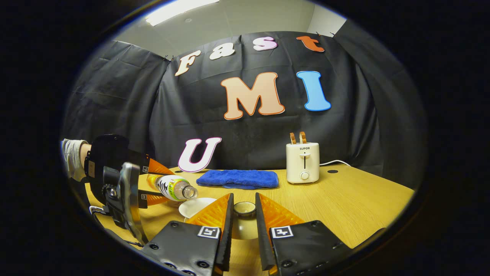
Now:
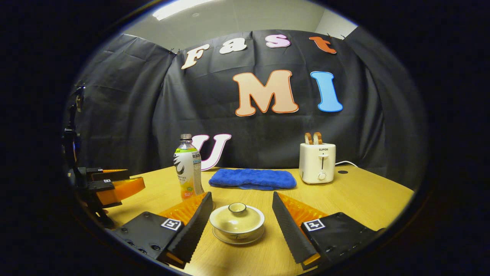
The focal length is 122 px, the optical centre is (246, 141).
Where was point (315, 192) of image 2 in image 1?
[297, 192]
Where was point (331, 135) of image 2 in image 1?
[320, 134]
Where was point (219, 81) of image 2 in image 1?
[209, 86]
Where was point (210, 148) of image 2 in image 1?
[202, 152]
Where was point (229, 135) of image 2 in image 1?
[220, 139]
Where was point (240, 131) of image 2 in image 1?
[230, 134]
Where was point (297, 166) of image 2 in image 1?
[285, 167]
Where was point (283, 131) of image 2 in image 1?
[271, 132]
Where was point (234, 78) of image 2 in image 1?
[222, 83]
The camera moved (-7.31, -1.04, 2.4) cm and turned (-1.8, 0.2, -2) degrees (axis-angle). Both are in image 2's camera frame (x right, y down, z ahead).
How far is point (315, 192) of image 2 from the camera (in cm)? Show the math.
Match in image 1: (297, 192)
Lens distortion: too large to triangulate
Depth by eye ≈ 33.9 cm
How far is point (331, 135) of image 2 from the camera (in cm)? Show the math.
Match in image 1: (320, 134)
Lens distortion: too large to triangulate
Depth by eye ≈ 60.2 cm
